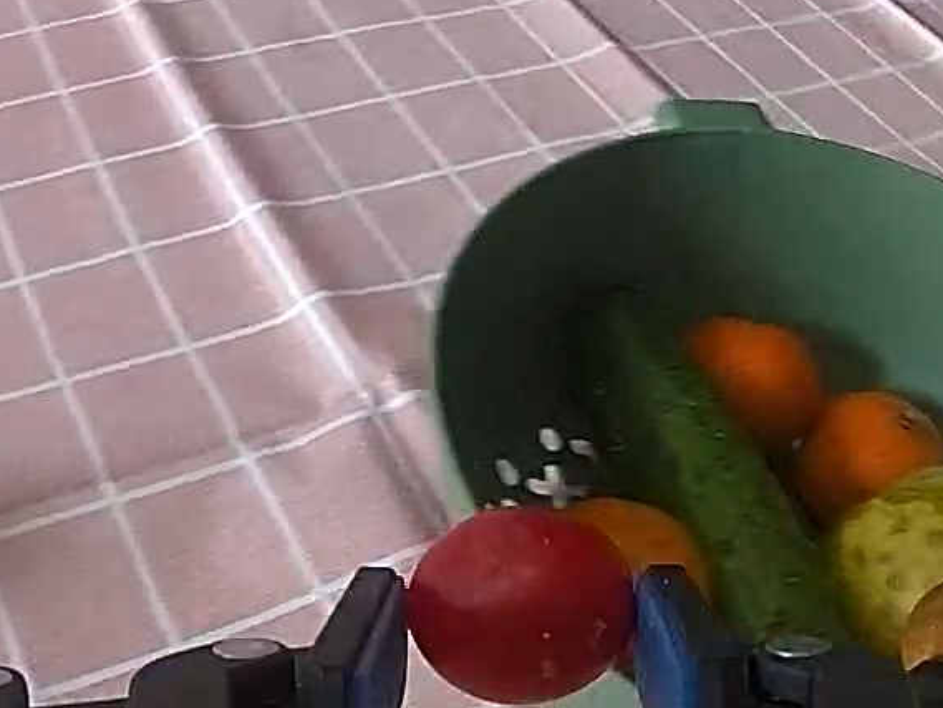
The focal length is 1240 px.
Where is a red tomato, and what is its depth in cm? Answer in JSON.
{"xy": [512, 599], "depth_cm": 14.1}
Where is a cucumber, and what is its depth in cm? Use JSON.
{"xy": [670, 441], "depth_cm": 29.5}
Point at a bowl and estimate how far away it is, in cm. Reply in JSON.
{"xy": [927, 292], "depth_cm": 35.1}
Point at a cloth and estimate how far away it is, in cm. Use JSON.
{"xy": [33, 239], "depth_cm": 37.6}
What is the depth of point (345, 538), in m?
0.31
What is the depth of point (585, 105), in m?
0.48
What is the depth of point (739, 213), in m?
0.35
